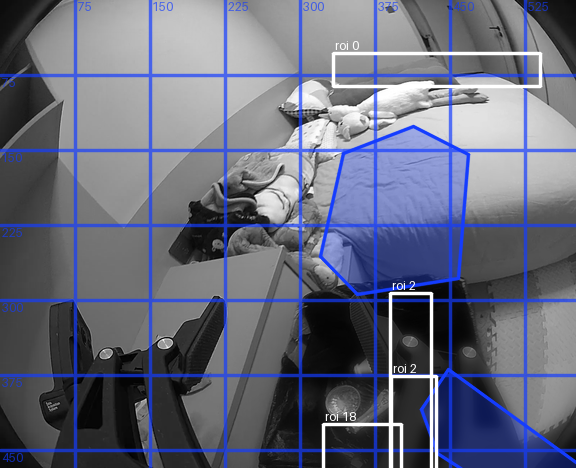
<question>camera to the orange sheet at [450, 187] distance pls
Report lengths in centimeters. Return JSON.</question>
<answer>{"estimate_cm": 60.3}</answer>
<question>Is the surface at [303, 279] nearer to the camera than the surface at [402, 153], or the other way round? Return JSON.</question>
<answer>{"estimate": "surface at [303, 279]"}</answer>
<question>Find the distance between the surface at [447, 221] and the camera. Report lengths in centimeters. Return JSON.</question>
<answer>{"estimate_cm": 57.4}</answer>
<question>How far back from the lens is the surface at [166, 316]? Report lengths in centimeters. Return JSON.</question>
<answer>{"estimate_cm": 50.7}</answer>
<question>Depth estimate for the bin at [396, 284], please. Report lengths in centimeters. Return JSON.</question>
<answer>{"estimate_cm": 34.0}</answer>
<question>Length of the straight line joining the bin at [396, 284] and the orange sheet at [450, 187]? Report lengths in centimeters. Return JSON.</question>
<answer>{"estimate_cm": 53.3}</answer>
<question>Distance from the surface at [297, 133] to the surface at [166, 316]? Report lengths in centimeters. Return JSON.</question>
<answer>{"estimate_cm": 141.8}</answer>
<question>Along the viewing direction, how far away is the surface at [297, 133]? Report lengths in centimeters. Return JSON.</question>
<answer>{"estimate_cm": 145.3}</answer>
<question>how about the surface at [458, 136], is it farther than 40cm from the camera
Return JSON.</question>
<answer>{"estimate": true}</answer>
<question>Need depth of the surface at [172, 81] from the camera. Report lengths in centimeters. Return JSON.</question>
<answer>{"estimate_cm": 74.2}</answer>
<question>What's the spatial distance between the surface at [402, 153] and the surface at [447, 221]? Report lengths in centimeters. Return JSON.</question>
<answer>{"estimate_cm": 42.9}</answer>
